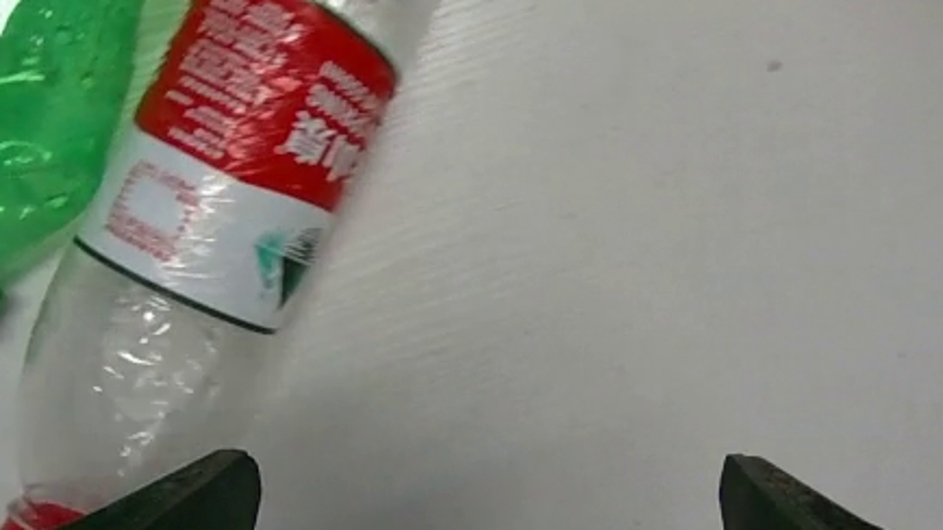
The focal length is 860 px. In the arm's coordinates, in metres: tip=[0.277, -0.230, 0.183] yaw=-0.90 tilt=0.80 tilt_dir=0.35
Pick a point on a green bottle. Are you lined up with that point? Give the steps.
Green bottle: at (22, 44)
Spot straight below the gripper: (362, 364)
Offset right in the image ~ -0.093 m
Offset up in the image ~ 0.095 m
Image right, in the arm's axes = (cos(yaw), sin(yaw)) = (cos(-0.90), sin(-0.90)) = (0.622, -0.783)
Image up, in the arm's axes = (-sin(yaw), cos(yaw)) = (0.783, 0.622)
Move = offset right * image right + offset up * image up = -0.093 * (0.622, -0.783) + 0.095 * (0.783, 0.622) = (0.017, 0.132) m
Goal = tip + move = (0.277, -0.230) + (0.017, 0.132) = (0.294, -0.098) m
Distance to move = sqrt(0.017**2 + 0.132**2) = 0.133 m
Lined up (within 0.02 m)? 0.133 >= 0.02, so no
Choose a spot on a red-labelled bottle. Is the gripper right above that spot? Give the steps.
Red-labelled bottle: at (250, 131)
Spot straight below the gripper: (362, 364)
Offset right in the image ~ -0.037 m
Offset up in the image ~ 0.071 m
Image right, in the arm's axes = (cos(yaw), sin(yaw)) = (cos(-0.90), sin(-0.90)) = (0.622, -0.783)
Image up, in the arm's axes = (-sin(yaw), cos(yaw)) = (0.783, 0.622)
Move = offset right * image right + offset up * image up = -0.037 * (0.622, -0.783) + 0.071 * (0.783, 0.622) = (0.033, 0.073) m
Goal = tip + move = (0.277, -0.230) + (0.033, 0.073) = (0.310, -0.157) m
Distance to move = sqrt(0.033**2 + 0.073**2) = 0.080 m
Lined up (within 0.02 m)? 0.080 >= 0.02, so no
